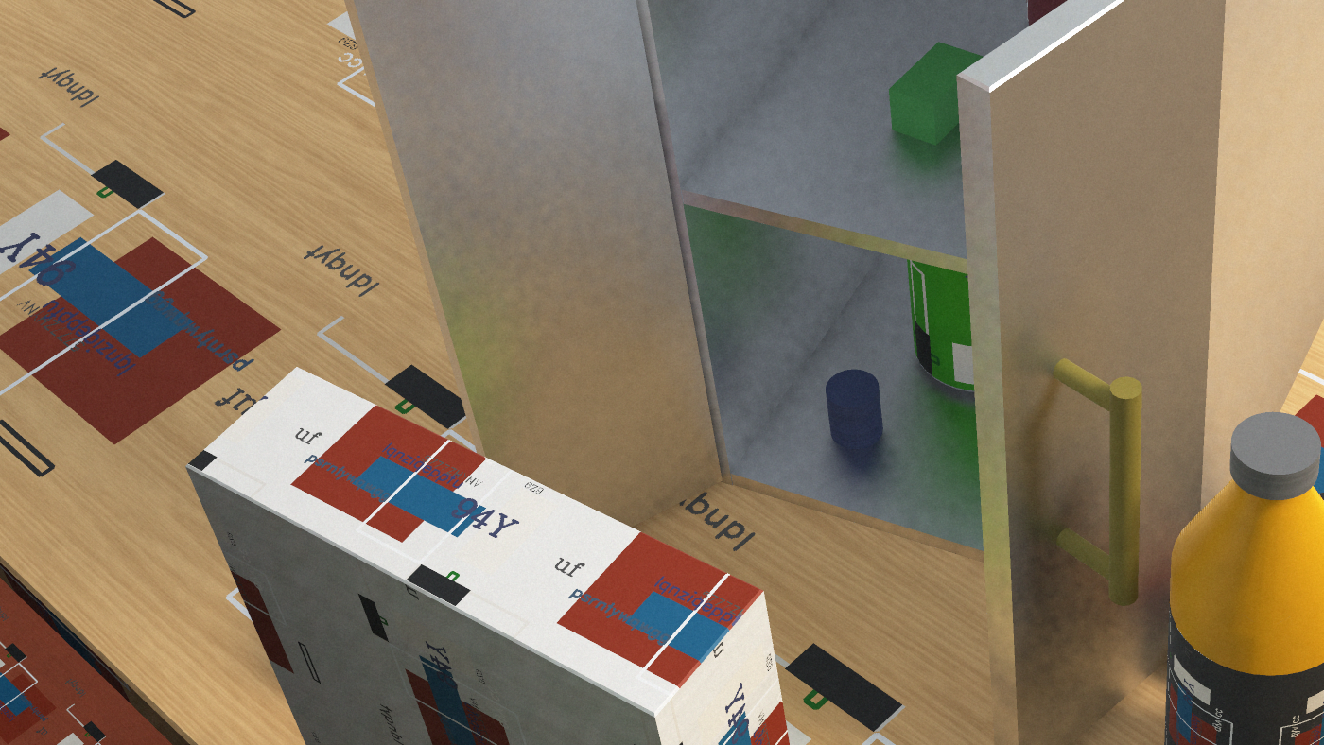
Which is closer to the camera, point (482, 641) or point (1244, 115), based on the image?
point (482, 641)

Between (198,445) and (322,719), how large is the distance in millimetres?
363

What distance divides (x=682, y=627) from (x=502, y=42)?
294 mm

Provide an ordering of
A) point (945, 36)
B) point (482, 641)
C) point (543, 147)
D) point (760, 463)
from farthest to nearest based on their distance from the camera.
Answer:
point (760, 463), point (945, 36), point (543, 147), point (482, 641)

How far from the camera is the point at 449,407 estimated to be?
3.682ft

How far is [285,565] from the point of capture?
720 millimetres

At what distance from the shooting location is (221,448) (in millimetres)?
722

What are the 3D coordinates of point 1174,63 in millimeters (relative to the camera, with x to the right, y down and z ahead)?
(171, -103, 708)

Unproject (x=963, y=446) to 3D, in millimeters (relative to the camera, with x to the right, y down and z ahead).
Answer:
(147, 36, 1038)

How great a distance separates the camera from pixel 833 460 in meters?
1.044

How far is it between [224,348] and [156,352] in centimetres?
4.0

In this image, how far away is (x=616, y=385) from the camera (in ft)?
3.204

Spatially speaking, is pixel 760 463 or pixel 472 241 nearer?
pixel 472 241

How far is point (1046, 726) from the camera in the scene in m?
0.888

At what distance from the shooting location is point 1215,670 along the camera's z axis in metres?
0.782

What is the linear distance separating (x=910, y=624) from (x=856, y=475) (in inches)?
3.58

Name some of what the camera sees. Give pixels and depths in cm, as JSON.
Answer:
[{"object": "bottle", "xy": [1251, 597], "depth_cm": 75.4}]

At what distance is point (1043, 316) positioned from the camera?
73.0cm
